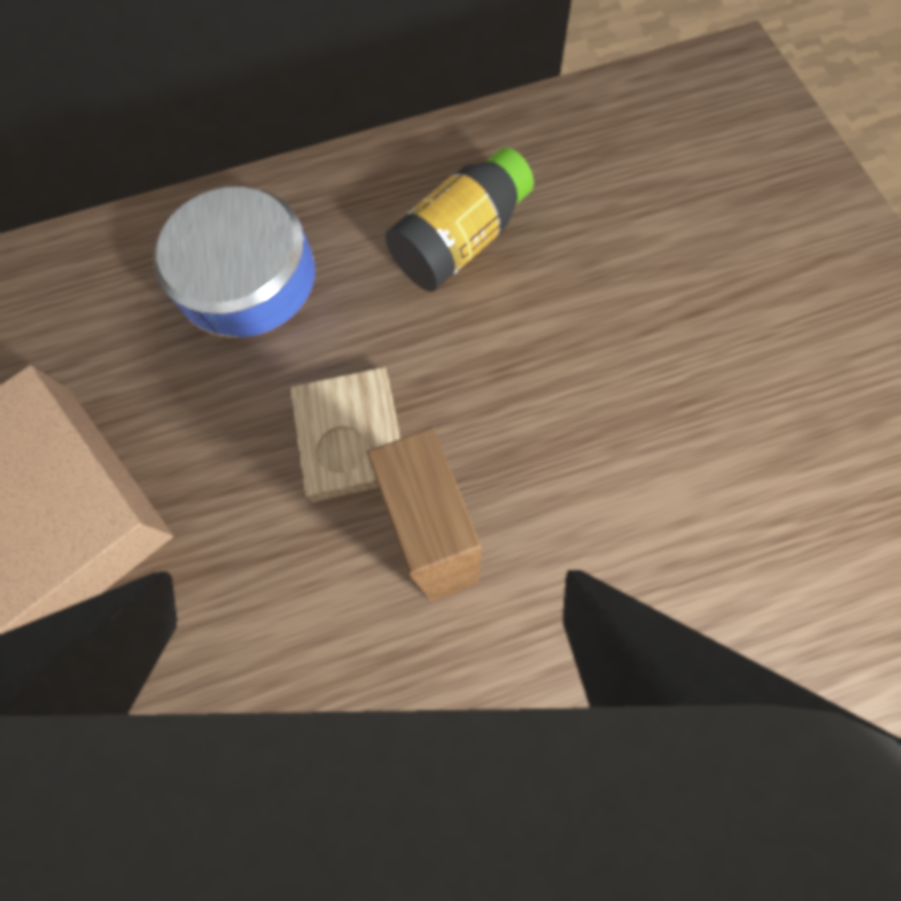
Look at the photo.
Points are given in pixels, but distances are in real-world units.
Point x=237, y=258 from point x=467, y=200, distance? 131 mm
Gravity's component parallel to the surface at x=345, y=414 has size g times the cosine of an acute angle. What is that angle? 90 deg
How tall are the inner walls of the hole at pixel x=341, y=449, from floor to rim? 4 mm
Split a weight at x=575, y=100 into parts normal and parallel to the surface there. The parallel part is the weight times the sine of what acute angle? 0 deg
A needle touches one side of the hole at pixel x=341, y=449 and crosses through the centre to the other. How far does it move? 26 mm
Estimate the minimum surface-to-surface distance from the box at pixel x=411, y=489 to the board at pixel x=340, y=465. 18 mm
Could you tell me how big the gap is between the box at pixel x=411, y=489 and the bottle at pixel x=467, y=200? 120 mm
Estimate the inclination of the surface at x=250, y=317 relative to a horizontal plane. 90 deg
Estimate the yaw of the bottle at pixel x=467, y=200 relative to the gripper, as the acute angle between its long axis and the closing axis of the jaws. 45 deg
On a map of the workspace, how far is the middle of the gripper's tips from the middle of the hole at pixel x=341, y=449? 102 mm
